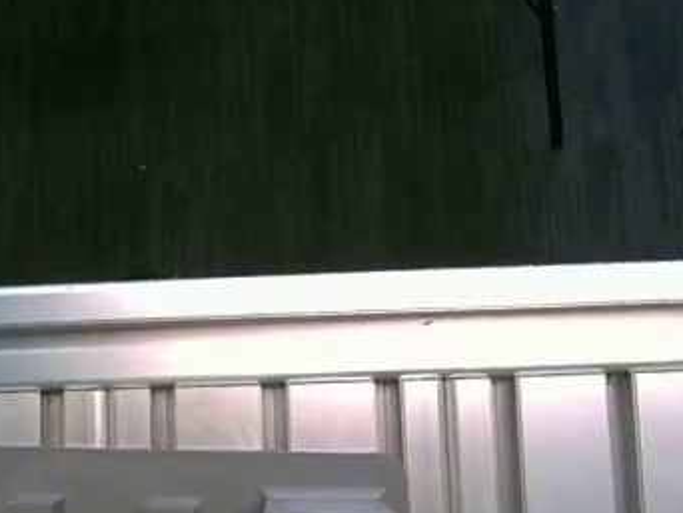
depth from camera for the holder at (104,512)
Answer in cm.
24.8
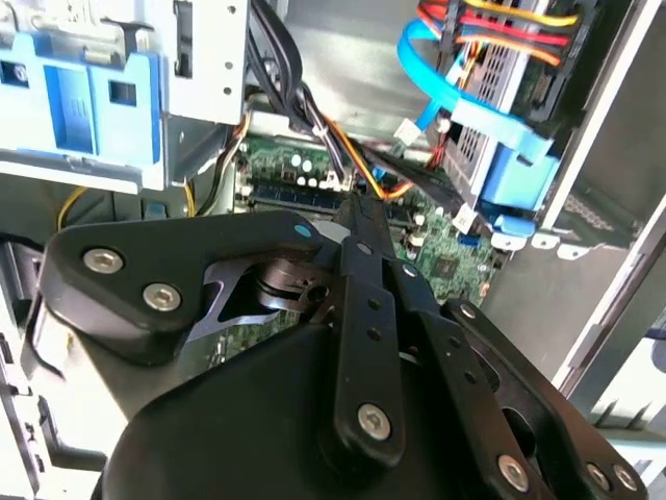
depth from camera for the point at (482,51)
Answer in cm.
22.5
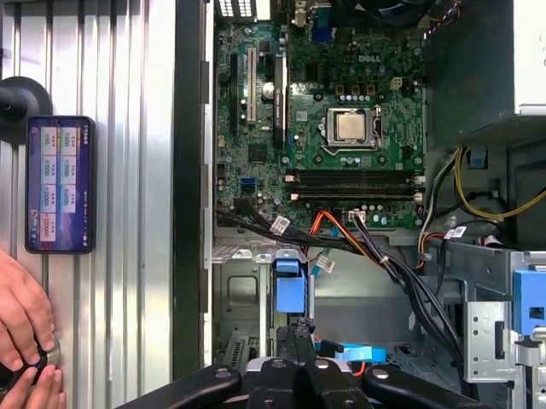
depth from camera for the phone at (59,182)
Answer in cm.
40.1
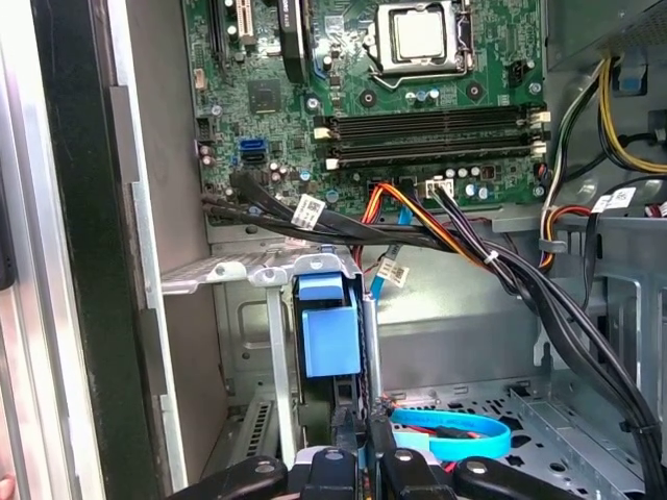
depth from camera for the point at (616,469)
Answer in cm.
22.0
